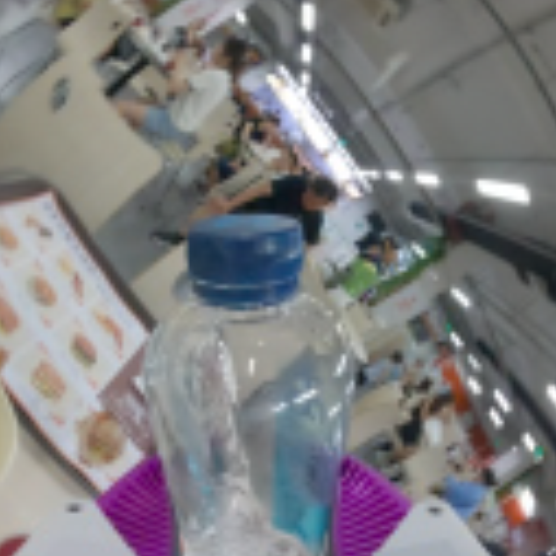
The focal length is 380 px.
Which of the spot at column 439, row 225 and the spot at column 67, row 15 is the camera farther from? the spot at column 439, row 225
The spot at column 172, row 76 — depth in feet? 7.5 ft
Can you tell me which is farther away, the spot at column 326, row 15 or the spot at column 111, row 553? the spot at column 326, row 15
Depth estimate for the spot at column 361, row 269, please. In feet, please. 8.2 ft
